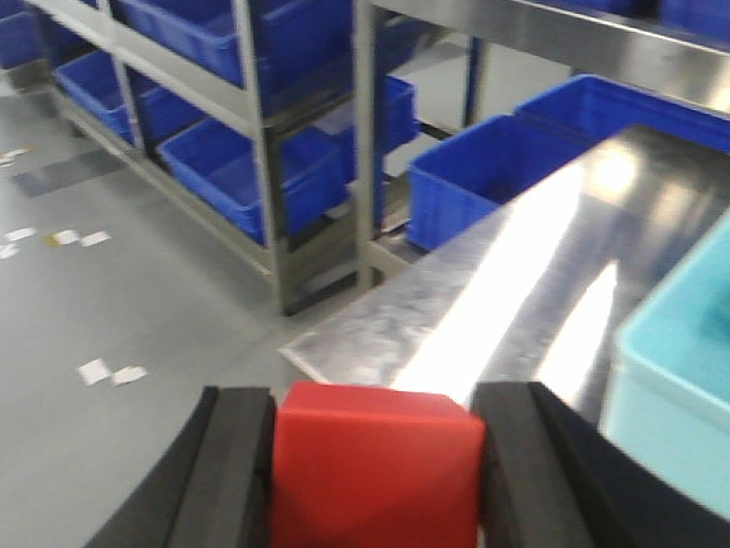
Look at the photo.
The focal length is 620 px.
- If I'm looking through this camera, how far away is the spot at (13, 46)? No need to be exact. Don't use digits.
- Seven feet.
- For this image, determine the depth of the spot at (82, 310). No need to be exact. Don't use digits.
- Five feet.
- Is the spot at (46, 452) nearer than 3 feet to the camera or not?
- No.
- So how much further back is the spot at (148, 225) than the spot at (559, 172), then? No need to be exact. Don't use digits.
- Four feet.
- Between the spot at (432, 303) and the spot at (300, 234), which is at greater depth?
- The spot at (300, 234).
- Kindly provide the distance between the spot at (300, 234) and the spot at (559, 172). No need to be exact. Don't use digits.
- Three feet.
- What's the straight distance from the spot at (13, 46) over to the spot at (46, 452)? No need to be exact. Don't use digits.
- Five feet.
